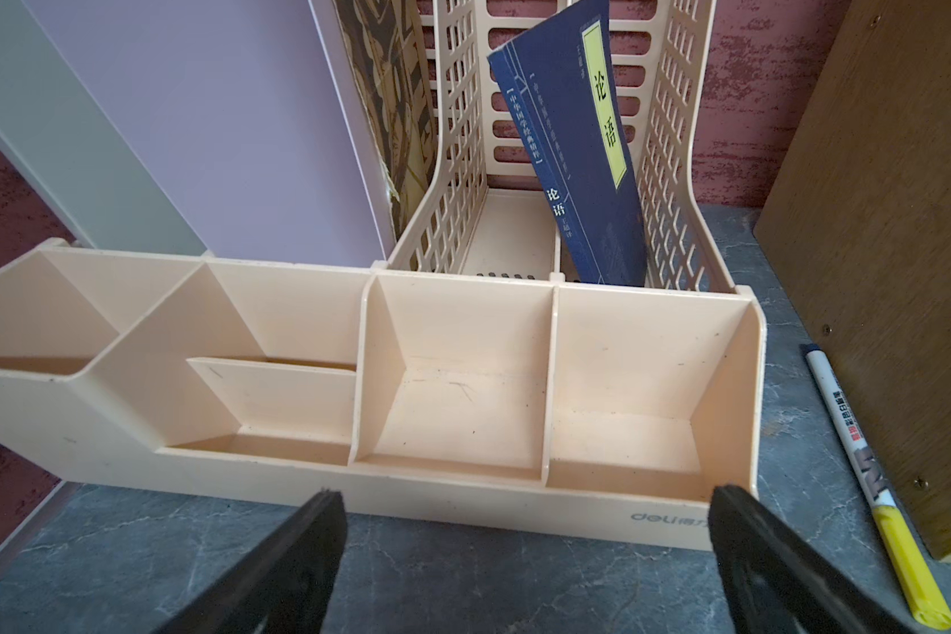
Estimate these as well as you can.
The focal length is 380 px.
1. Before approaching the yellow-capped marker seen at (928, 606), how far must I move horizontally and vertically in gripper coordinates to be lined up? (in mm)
right by 163 millimeters, down by 90 millimeters
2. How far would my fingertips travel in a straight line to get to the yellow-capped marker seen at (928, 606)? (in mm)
187 millimeters
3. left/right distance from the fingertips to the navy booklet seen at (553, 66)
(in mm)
right by 12 millimeters
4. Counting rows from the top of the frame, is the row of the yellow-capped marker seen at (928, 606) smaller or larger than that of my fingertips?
larger
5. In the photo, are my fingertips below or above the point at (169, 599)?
above
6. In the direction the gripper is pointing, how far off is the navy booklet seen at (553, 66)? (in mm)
151 millimeters
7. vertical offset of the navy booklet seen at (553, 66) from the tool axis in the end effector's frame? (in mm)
up by 95 millimeters
